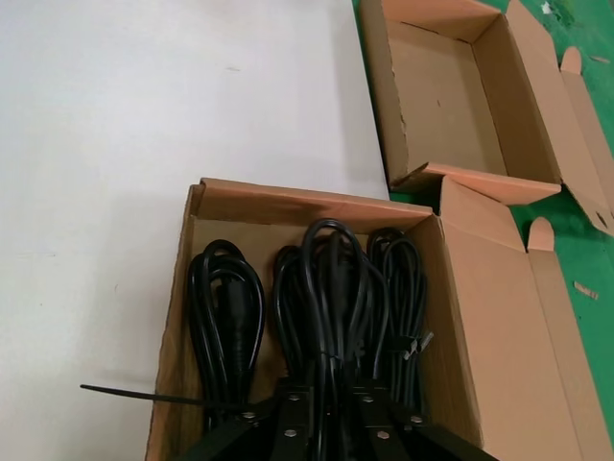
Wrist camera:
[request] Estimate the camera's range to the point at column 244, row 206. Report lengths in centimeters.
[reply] 26.2 cm
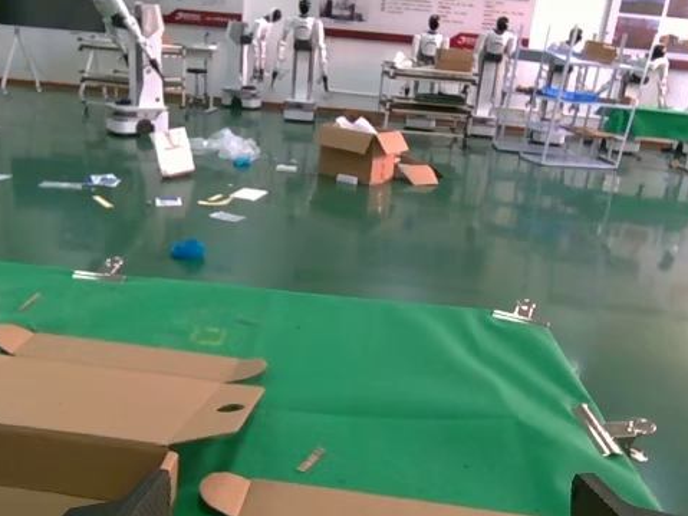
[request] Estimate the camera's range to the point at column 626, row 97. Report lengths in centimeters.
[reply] 625.1 cm
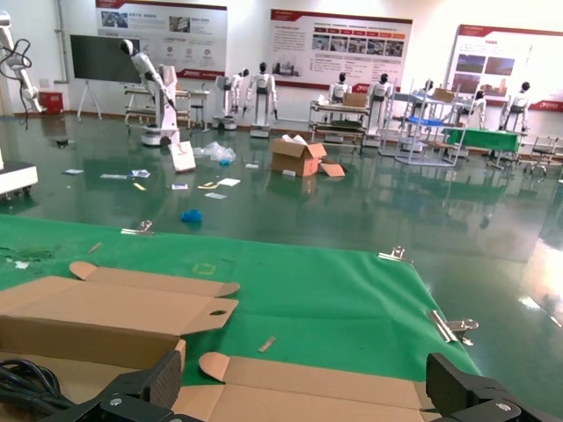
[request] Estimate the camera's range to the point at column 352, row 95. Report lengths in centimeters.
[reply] 667.8 cm
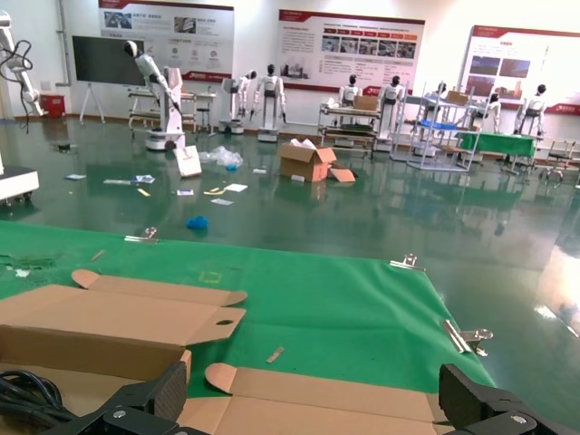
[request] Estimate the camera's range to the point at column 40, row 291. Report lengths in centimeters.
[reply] 54.0 cm
